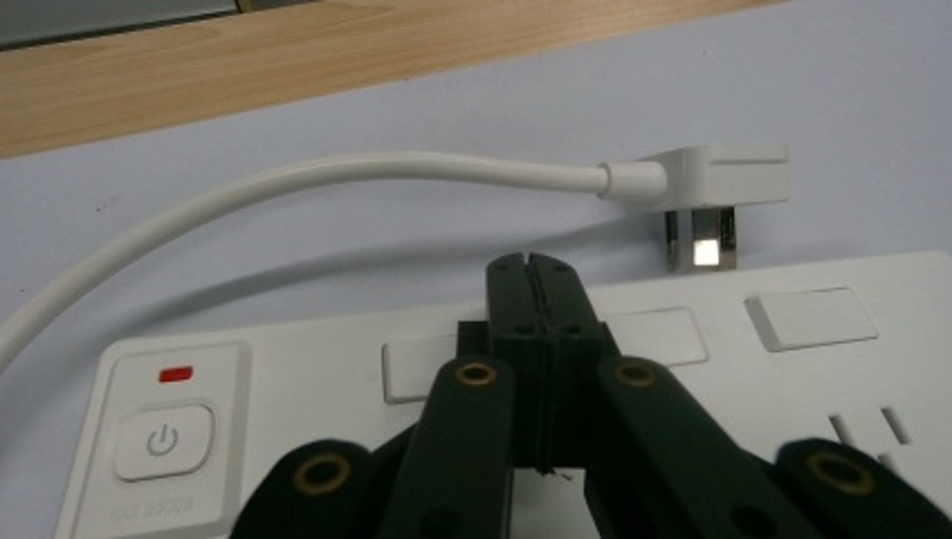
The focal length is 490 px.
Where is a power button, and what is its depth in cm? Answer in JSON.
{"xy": [162, 443], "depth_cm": 9.6}
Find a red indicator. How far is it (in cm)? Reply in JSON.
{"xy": [180, 373], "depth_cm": 10.3}
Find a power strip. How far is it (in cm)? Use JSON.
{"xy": [804, 349], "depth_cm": 11.4}
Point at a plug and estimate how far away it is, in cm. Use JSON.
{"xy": [706, 180], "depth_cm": 12.6}
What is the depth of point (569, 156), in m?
0.176
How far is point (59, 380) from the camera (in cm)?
12.9
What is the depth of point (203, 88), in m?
0.219
